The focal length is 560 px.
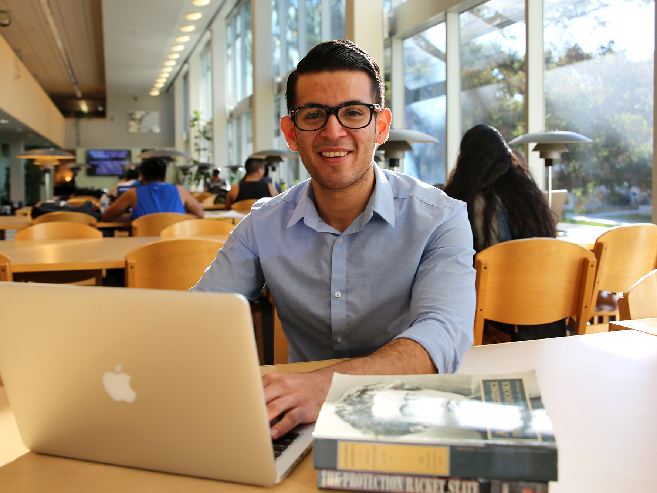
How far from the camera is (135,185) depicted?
7167 millimetres

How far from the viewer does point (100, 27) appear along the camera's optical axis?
35.5 feet

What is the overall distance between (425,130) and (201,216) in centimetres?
237

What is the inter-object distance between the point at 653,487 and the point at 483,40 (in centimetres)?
470

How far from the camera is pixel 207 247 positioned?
2.29m

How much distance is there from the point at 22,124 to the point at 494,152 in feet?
37.4

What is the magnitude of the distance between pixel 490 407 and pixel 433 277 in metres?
0.50

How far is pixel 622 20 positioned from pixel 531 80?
2.43 feet

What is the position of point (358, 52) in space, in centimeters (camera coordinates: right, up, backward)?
(6, 41, -119)

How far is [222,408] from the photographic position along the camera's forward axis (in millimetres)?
568

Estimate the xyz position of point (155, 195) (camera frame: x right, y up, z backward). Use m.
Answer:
(-1.44, 0.43, -4.68)

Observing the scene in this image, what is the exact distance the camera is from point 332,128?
1153mm

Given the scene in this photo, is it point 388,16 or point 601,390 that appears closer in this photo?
point 601,390

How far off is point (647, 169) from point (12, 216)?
5.92m

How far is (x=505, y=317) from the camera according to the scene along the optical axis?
201 cm

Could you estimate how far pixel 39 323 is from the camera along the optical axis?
23.4 inches

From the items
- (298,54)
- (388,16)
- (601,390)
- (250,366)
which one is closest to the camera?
(250,366)

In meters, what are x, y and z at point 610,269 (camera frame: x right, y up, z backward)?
(1.25, -0.10, -2.51)

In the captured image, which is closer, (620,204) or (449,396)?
(449,396)

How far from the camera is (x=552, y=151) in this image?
3281 mm

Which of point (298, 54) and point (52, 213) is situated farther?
point (298, 54)

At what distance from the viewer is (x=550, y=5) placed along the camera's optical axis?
4.07 m

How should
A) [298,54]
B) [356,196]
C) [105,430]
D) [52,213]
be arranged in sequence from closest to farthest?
[105,430] < [356,196] < [52,213] < [298,54]
